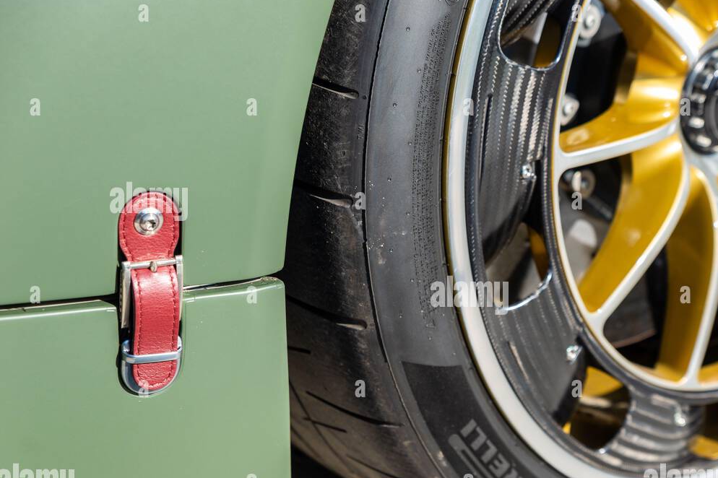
> Edge to edge, how wide is the leather strap buckle at <149, 293> (cm)? Just the number.
4.0
> The length of the leather strap buckle at <149, 293> is what (cm)? Just the number.
13.1
> how far is the leather strap buckle at <149, 293> from the silver wheel spoke at <714, 278> in real life
In cm, please. Just the number.
48.4
> Guess how far the silver wheel spoke at <714, 278> is from the lens. In cm, please. Just the number.
131.8
